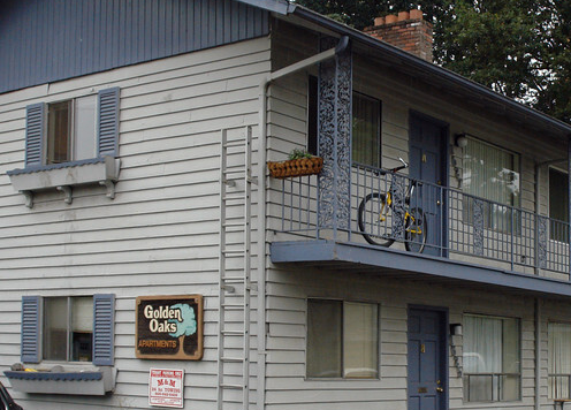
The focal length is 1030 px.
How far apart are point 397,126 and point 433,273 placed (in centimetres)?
253

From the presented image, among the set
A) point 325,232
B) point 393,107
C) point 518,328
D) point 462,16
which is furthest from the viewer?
point 462,16

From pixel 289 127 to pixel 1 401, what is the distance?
5109 millimetres

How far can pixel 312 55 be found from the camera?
1355 centimetres

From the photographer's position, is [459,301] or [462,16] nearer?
[459,301]

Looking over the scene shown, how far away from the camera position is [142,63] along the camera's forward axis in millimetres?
14866

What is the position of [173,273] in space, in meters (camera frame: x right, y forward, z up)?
(-1.47, 13.96, -0.91)

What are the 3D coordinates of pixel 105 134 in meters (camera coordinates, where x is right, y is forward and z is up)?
(-2.54, 15.18, 1.01)

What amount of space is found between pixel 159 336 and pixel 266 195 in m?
2.53

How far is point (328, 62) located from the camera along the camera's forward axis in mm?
13156

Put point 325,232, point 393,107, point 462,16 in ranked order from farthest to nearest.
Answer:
point 462,16 → point 393,107 → point 325,232

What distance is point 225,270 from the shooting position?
13161mm

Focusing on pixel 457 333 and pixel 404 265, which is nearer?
pixel 404 265

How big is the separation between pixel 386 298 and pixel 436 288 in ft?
4.39

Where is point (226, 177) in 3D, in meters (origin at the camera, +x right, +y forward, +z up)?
(-0.74, 13.34, 0.34)

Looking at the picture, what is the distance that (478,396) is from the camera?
54.9 ft

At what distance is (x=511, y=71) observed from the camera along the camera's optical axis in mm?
35806

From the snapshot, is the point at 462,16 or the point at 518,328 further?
the point at 462,16

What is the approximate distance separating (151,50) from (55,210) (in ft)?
9.55

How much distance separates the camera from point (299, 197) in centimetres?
1334

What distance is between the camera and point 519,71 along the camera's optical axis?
35.8 meters

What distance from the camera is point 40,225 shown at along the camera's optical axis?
16.0 m

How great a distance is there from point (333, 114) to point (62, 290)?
529cm
